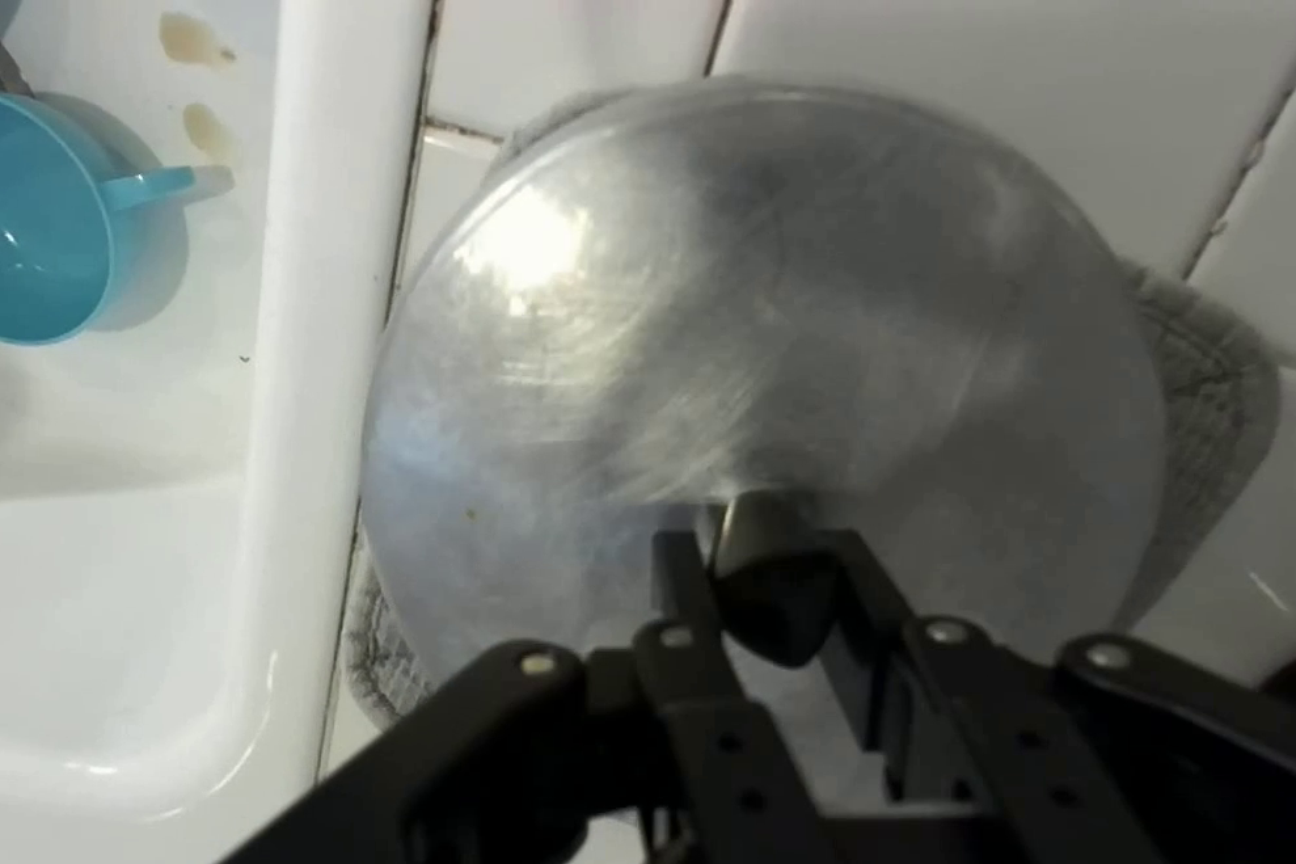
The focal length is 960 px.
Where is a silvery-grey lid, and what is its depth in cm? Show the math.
Pixel: (796, 302)
Opposite edges: (372, 389), (1148, 356)
Size in the image = √((1148 − 372)² + (389 − 356)²) = 777 px
Actual size ≈ 13.8 cm
Distance = focal length × actual size / size in the image = 960 × 13.8 / 777 = 17.1 cm
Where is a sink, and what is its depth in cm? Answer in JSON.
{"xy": [321, 395], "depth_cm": 23.4}
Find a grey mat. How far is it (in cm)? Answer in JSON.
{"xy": [1212, 408], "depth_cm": 20.5}
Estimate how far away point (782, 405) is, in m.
0.169
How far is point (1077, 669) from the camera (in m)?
0.118
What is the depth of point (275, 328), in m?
0.228
